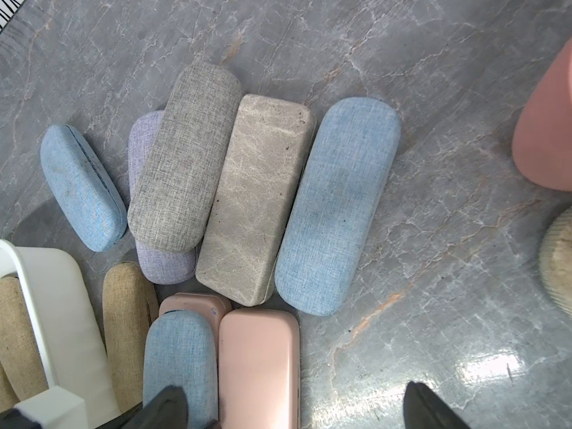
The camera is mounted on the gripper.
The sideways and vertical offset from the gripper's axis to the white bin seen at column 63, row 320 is 25 cm left and 12 cm down.
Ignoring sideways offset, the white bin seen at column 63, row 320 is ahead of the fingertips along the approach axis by 17 cm.
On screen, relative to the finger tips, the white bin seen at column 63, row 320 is higher.
